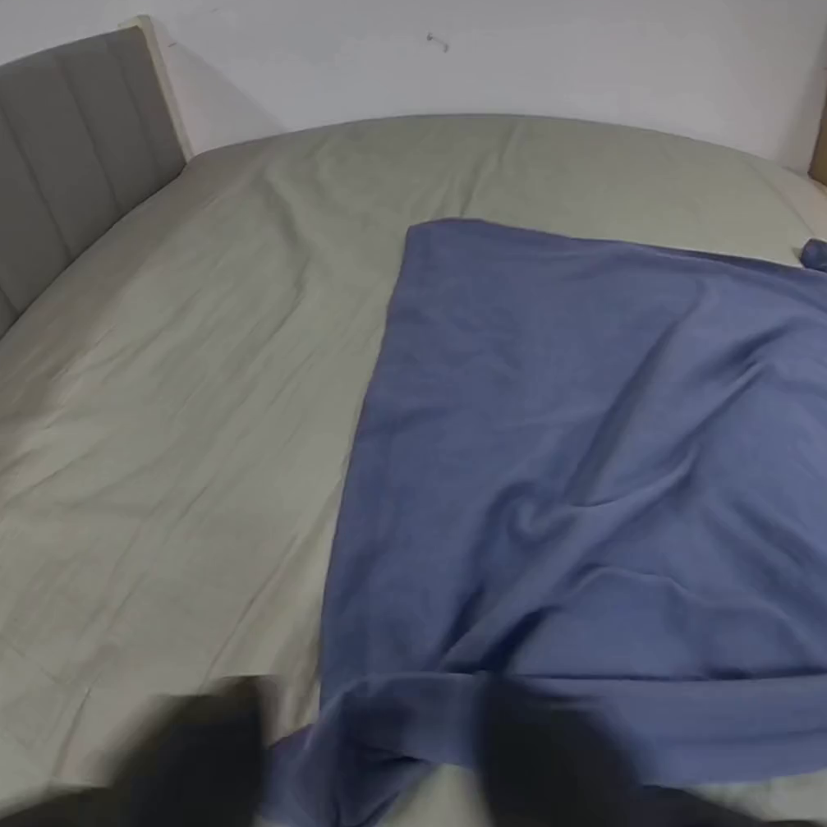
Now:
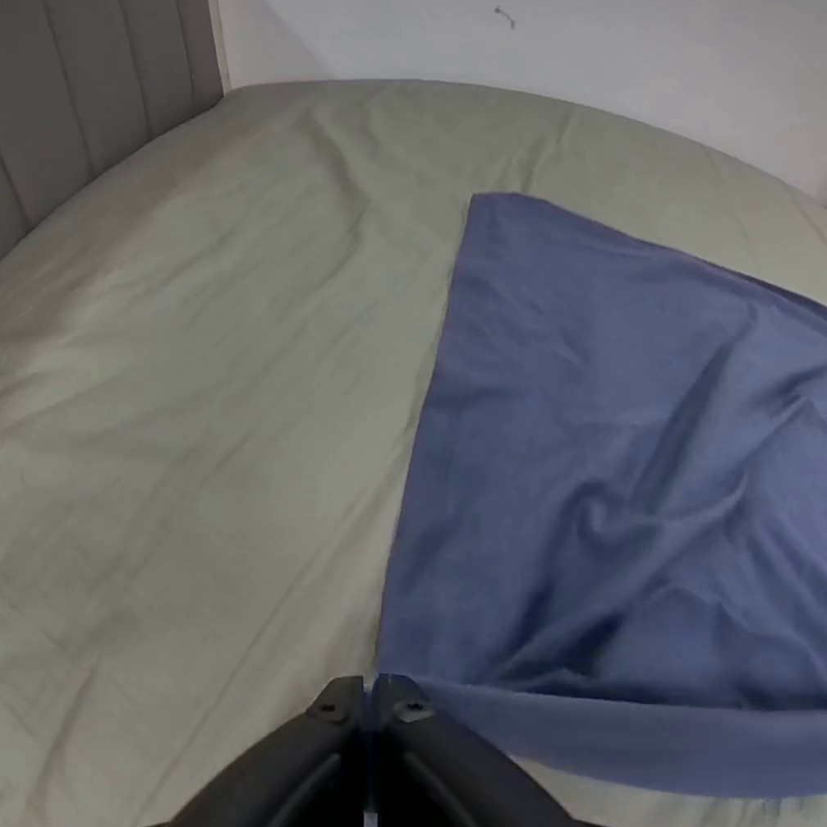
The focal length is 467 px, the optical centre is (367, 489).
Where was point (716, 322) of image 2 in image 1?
[661, 304]
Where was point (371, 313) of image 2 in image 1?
[314, 358]
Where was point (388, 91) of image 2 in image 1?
[337, 137]
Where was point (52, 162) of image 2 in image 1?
[30, 252]
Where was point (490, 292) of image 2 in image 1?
[424, 319]
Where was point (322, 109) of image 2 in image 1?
[274, 166]
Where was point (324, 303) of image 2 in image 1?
[272, 355]
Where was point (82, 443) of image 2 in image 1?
[71, 508]
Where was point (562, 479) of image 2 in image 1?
[490, 484]
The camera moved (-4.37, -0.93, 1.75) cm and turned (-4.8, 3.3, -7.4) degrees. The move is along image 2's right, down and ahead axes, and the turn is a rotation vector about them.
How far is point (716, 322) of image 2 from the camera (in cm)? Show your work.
Same point in image 1: (661, 304)
Lens distortion: too large to triangulate
Estimated depth ≈ 29.2 cm
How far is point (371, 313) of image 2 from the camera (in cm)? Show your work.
Same point in image 1: (314, 358)
Lens distortion: too large to triangulate
Estimated depth ≈ 28.6 cm
